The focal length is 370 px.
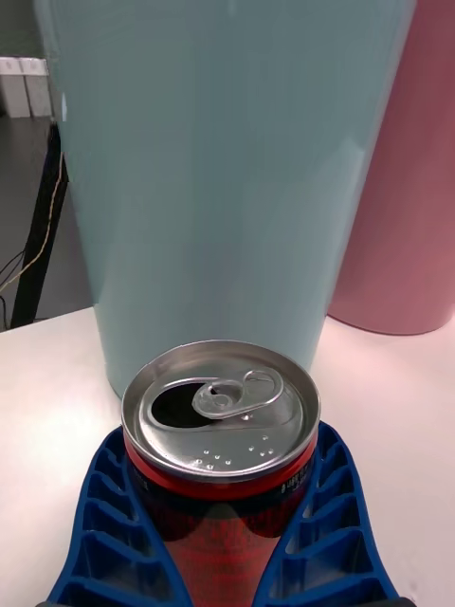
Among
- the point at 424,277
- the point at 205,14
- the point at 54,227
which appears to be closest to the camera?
the point at 205,14

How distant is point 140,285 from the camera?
164 millimetres

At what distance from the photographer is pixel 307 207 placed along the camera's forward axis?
0.145 metres

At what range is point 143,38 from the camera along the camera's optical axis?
4.26 inches

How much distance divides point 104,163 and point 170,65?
44mm

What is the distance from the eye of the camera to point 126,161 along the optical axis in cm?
13.3

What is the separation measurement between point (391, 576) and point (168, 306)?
156 mm

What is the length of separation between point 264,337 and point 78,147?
0.114 metres

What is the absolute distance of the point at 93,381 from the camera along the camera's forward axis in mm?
252

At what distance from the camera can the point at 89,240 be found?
0.173m

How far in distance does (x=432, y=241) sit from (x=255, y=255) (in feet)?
0.566

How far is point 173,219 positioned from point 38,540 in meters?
0.158

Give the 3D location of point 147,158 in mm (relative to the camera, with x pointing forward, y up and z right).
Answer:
(129, 51, -27)

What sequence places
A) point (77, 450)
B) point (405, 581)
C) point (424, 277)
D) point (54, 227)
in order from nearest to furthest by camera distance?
point (405, 581) < point (77, 450) < point (424, 277) < point (54, 227)

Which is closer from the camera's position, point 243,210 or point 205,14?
point 205,14

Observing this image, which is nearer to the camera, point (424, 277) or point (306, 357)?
point (306, 357)

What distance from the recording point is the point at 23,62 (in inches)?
186.93

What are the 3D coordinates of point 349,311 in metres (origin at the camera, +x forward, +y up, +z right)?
(0.313, -0.005, 0.104)

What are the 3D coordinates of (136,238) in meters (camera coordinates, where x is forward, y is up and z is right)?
(0.151, 0.027, -0.036)

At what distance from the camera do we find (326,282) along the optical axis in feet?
0.618

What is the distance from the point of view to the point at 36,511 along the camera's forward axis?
0.591ft

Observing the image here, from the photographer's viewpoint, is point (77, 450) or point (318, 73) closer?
point (318, 73)

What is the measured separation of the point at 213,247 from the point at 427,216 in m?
0.177
